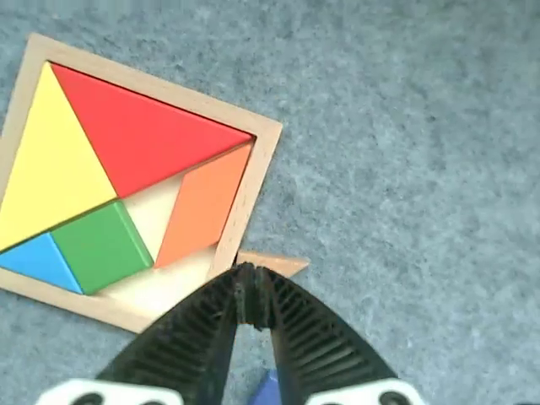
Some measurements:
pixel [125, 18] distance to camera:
18.3 centimeters.
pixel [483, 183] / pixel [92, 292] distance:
19.9 centimeters.
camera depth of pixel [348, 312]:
19.5 centimeters.
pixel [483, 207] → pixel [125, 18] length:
19.7 centimeters.
